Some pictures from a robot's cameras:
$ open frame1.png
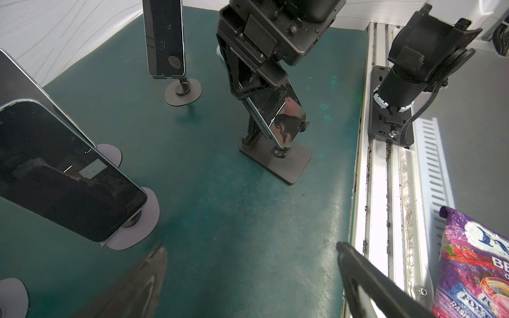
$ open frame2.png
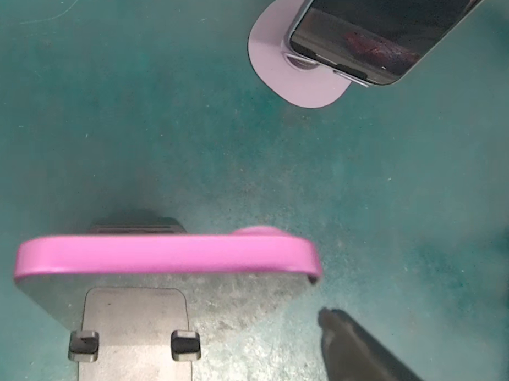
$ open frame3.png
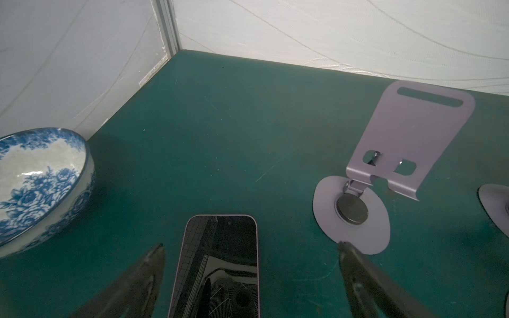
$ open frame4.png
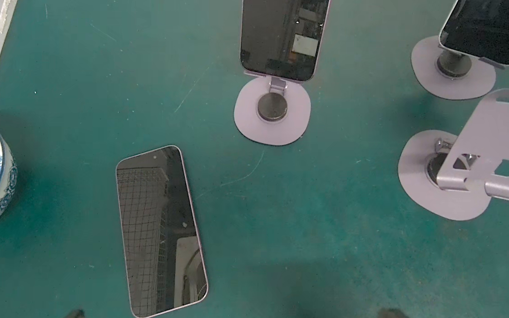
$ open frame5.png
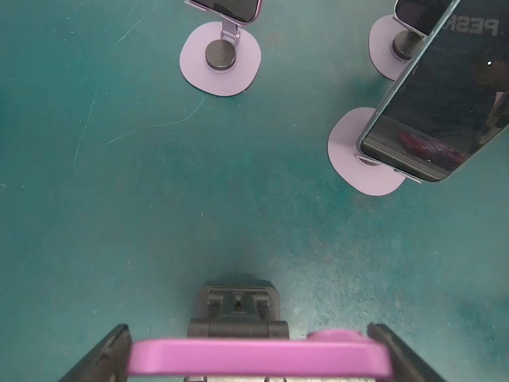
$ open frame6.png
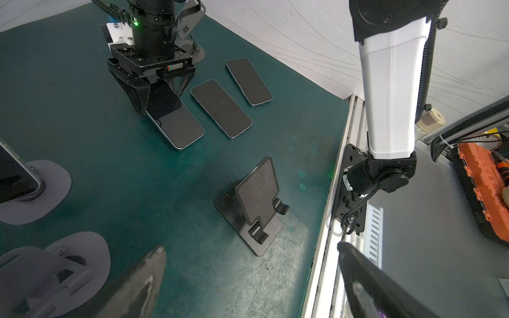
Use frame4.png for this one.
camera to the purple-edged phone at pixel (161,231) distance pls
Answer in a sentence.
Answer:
It's roughly 0.285 meters from the lens.
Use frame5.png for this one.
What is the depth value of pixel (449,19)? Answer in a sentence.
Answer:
The camera is 0.146 meters from pixel (449,19).
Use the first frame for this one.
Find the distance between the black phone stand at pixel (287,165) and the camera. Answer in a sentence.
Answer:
I'd estimate 0.296 meters.
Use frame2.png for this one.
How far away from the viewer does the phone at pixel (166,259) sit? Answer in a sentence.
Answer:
It's about 0.077 meters away.
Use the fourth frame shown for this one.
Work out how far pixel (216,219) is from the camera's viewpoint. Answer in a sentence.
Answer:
It's roughly 0.294 meters from the lens.
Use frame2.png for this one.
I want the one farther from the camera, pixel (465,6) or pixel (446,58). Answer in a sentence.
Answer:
The more distant is pixel (446,58).
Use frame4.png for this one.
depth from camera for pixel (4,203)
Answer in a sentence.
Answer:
That's 0.271 meters.
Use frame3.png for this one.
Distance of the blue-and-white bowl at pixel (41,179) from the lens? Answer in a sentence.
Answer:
I'd say 0.196 meters.
